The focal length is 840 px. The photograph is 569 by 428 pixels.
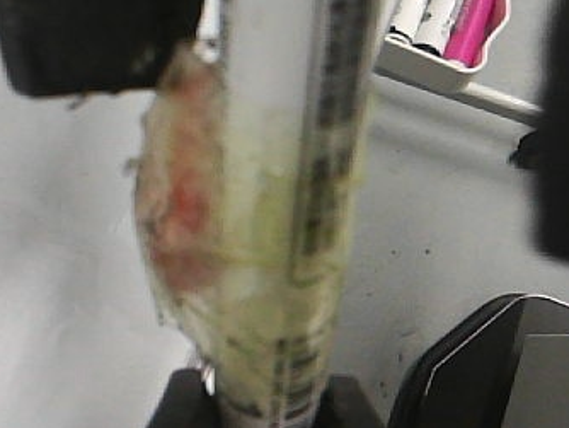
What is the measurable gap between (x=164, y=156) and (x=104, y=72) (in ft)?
0.04

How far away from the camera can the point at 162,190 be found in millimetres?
91

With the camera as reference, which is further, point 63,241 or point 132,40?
point 63,241

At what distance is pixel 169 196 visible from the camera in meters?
0.09

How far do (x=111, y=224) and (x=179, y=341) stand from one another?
0.04 meters

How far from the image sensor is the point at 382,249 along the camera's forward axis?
997 mm

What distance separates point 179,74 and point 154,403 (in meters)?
0.14

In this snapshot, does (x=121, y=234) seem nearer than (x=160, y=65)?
No

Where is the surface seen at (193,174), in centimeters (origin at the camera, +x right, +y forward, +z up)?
(-0.9, 8.6, 0.4)

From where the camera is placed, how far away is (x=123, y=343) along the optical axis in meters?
0.22

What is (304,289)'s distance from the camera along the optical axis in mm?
87

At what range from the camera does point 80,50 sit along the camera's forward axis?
8.4 centimetres

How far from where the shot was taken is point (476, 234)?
38.72 inches

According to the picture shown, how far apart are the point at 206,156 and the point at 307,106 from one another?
0.051 feet

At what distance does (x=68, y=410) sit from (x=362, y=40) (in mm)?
167

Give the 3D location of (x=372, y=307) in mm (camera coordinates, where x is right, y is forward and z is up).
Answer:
(102, 978, -109)

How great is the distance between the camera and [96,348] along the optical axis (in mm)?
216

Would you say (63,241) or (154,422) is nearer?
(154,422)

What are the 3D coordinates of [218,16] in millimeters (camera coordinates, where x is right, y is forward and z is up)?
(-6, 74, 17)

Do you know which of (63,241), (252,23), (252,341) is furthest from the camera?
(63,241)

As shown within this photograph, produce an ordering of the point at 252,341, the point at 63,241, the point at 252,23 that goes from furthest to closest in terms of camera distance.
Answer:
1. the point at 63,241
2. the point at 252,341
3. the point at 252,23

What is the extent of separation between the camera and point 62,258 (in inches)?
8.74

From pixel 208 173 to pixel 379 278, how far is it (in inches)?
36.04
